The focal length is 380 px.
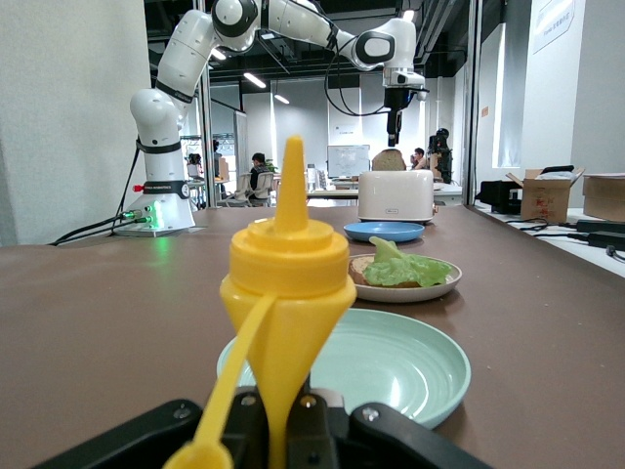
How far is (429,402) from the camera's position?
26.6 centimetres

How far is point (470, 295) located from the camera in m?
0.521

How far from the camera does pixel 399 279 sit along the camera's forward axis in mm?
475

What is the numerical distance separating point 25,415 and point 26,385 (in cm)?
5.1

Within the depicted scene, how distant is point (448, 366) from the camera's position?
0.997 ft

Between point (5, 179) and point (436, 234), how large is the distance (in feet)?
3.664

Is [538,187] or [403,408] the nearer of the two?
[403,408]

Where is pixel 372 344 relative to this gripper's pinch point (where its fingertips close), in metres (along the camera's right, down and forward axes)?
(0.065, 0.043, 0.195)

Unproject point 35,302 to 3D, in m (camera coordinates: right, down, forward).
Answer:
(-0.391, 0.093, 0.524)

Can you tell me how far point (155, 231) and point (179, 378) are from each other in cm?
79.9

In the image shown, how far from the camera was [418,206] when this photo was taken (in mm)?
1131

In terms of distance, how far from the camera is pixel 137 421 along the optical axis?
107 mm

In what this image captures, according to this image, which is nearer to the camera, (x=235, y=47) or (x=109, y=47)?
(x=235, y=47)

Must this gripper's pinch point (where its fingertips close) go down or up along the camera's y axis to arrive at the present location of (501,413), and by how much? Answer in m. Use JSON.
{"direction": "down", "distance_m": 0.068}

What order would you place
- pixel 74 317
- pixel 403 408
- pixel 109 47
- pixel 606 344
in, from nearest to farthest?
pixel 403 408 < pixel 606 344 < pixel 74 317 < pixel 109 47

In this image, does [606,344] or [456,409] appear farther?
[606,344]

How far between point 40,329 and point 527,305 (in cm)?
58.9

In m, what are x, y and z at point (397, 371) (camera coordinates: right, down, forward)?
(0.069, 0.113, 0.314)

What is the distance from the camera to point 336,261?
12.5 cm

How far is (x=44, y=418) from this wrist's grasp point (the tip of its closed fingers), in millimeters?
229

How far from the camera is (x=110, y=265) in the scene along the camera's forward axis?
2.385 feet

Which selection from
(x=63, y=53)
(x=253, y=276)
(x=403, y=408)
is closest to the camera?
(x=253, y=276)

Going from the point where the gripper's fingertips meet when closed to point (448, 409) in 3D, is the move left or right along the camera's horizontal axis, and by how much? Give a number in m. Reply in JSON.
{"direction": "right", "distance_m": 0.094}

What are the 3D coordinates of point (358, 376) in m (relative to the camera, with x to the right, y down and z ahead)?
(0.036, 0.115, 0.308)

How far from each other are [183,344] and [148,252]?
50.4cm

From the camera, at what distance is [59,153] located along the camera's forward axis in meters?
1.125

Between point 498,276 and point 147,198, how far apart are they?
92.1 centimetres
